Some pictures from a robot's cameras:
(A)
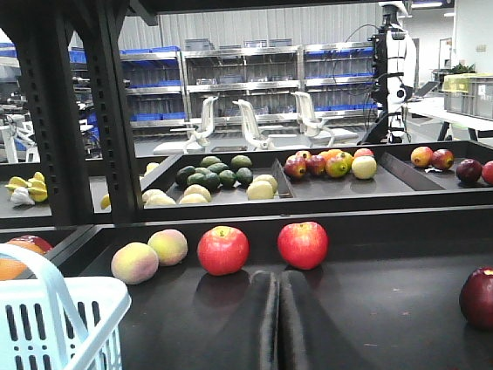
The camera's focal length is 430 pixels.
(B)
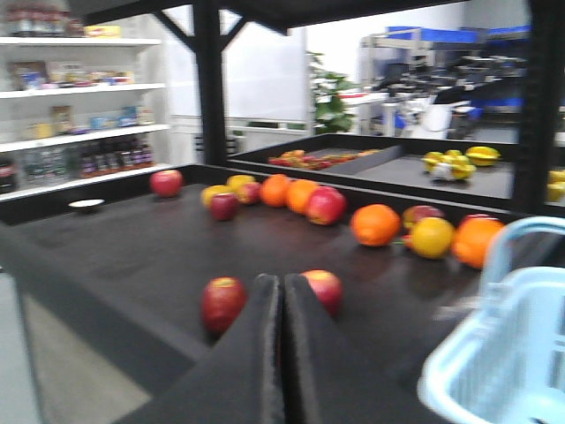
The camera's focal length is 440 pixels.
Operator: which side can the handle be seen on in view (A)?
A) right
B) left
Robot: B) left
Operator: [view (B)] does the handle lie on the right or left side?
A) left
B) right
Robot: B) right
